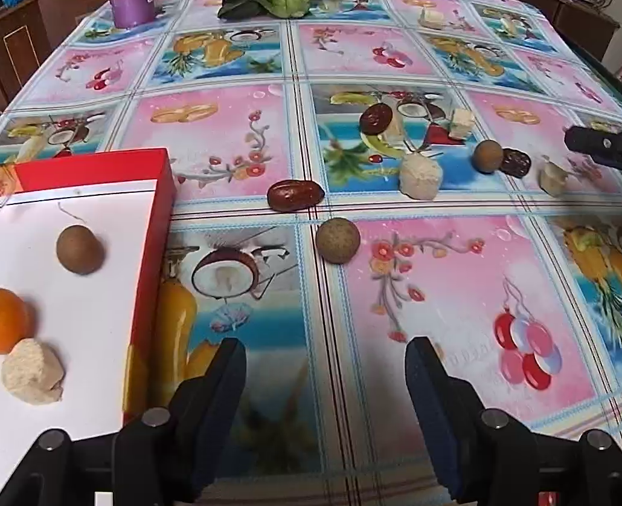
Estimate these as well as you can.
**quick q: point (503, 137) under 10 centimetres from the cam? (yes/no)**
No

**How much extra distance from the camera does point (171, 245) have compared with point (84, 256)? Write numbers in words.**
Three centimetres

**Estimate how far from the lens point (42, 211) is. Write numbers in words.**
Nineteen centimetres

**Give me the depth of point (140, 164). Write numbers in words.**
Nineteen centimetres

